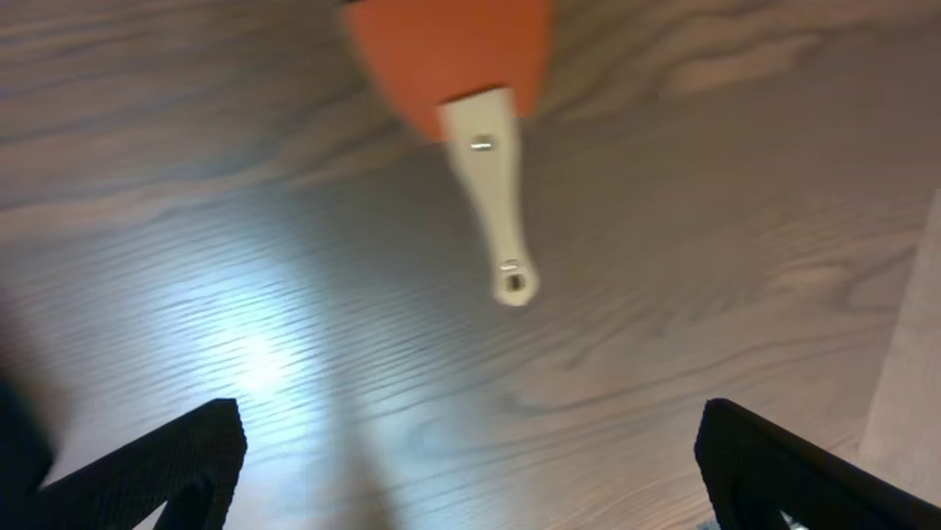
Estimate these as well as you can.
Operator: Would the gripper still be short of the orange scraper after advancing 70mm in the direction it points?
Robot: Yes.
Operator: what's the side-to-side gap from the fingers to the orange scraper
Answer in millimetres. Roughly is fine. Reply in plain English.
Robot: 8mm left, approximately.
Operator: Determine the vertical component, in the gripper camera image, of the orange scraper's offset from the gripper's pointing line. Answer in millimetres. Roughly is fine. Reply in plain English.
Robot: Around 68mm up, I think.
